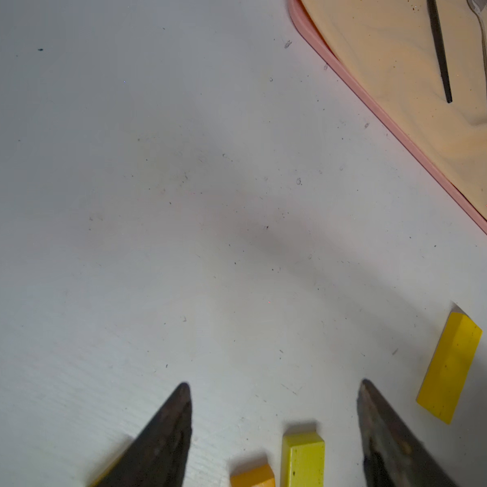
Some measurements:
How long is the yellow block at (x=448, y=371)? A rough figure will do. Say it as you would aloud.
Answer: four inches
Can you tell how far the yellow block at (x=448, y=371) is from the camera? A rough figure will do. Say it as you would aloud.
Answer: ten inches
